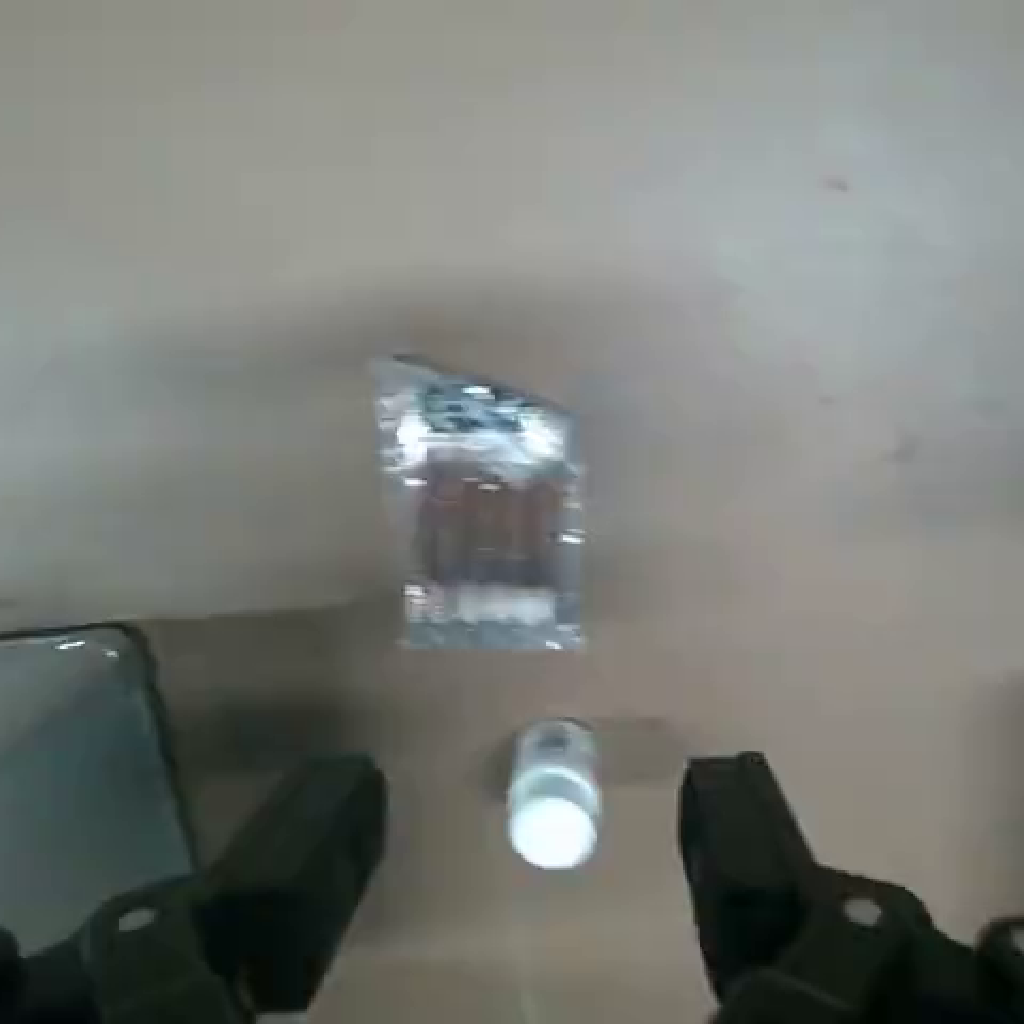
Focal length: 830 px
The estimate for the length of the swab packet is 0.110 m.
In this image, the depth of the swab packet is roughly 0.329 m.
The true width of the medicine bottle is 0.036 m.
For the swab packet, the width is 0.075 m.
